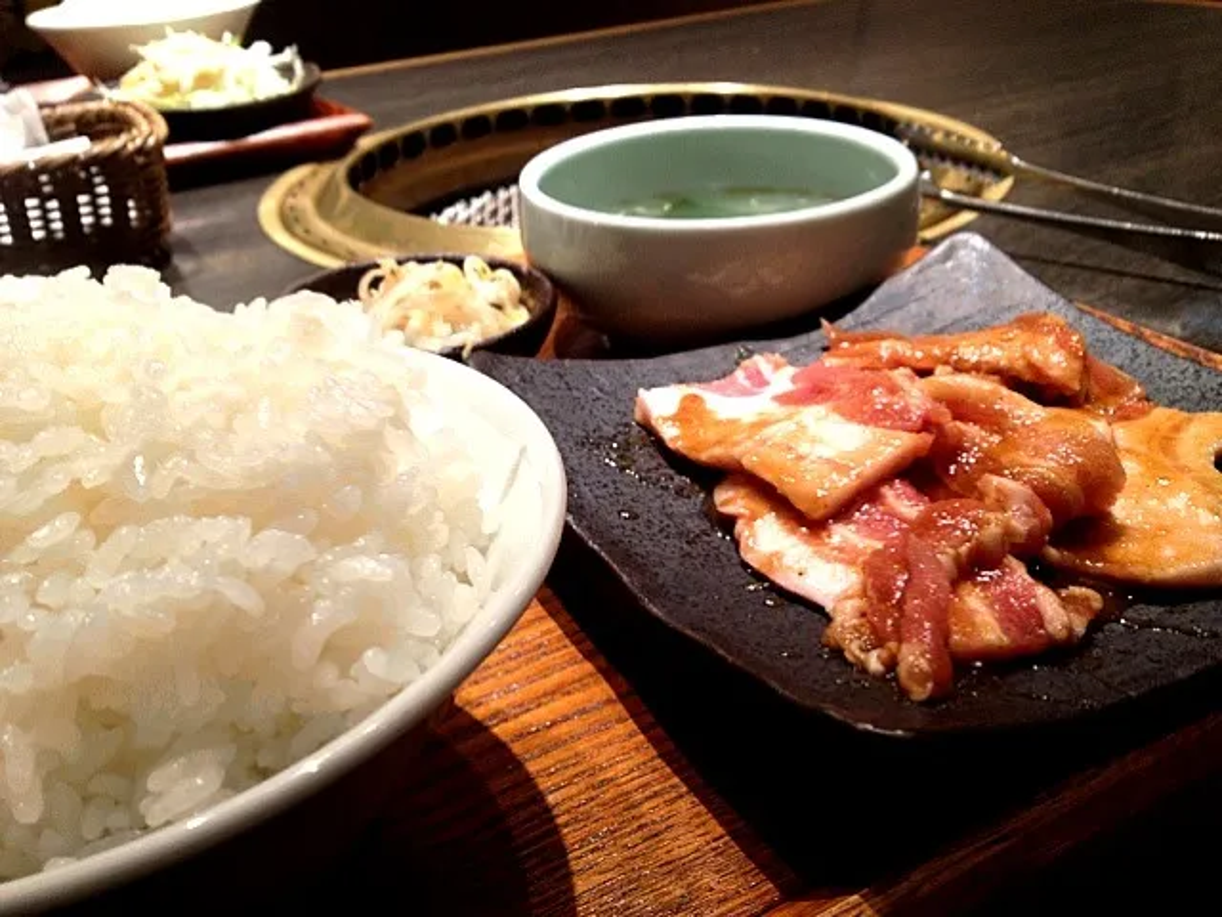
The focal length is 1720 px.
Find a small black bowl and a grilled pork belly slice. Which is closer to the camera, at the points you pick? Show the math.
Small black bowl: pixel (497, 342), depth ≈ 51.4 cm
Grilled pork belly slice: pixel (913, 574), depth ≈ 41.0 cm
Compare the depths: 41.0 < 51.4
Closer to the camera: grilled pork belly slice
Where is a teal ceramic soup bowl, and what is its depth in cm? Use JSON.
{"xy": [718, 218], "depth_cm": 57.3}
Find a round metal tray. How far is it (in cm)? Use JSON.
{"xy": [506, 134], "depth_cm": 77.7}
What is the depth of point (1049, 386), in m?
0.474
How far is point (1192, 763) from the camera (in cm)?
39.3
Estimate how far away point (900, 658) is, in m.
0.393
